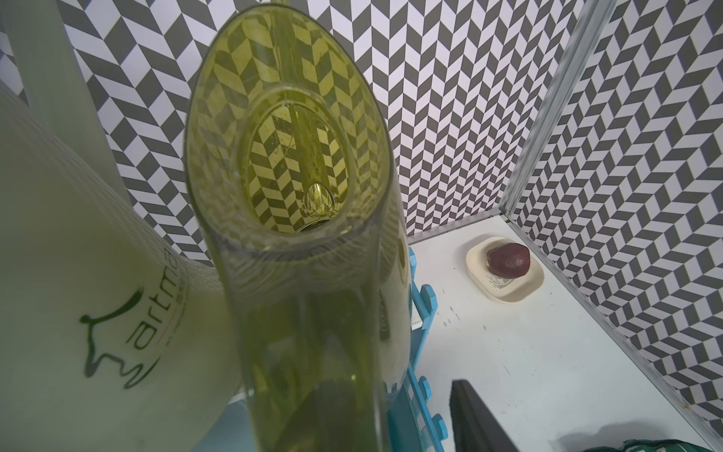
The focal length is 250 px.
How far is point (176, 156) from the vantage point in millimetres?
340

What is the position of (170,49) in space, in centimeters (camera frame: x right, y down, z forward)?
(-21.8, -18.6, 27.0)

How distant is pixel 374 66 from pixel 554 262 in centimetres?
60.7

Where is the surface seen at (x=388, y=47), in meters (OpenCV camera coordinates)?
(0.021, -0.245, 0.353)

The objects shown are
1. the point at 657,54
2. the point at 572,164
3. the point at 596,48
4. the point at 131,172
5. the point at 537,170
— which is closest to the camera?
the point at 131,172

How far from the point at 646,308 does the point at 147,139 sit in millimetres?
846

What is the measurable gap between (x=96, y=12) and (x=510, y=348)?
0.69m

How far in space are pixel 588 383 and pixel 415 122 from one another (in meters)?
0.52

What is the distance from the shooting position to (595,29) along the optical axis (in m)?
0.43

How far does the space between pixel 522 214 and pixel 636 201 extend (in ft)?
0.83

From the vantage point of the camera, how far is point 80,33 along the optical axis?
238 millimetres

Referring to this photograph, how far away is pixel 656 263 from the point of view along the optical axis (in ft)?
1.45

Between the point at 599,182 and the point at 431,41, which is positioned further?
the point at 599,182

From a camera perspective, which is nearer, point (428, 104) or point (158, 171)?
point (158, 171)

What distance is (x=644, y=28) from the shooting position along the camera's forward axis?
14.98 inches

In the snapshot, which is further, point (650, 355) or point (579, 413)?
point (650, 355)

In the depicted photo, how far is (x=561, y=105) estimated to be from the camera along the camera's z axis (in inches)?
20.46

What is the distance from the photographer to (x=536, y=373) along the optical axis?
44.4cm

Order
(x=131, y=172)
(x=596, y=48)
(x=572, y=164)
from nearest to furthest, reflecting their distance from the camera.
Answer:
(x=131, y=172)
(x=596, y=48)
(x=572, y=164)

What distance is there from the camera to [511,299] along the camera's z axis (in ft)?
1.73

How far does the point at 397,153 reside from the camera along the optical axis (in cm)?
48.7

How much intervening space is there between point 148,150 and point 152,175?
35 millimetres

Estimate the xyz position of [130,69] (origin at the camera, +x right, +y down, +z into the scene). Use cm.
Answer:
(-25.8, -16.4, 26.8)
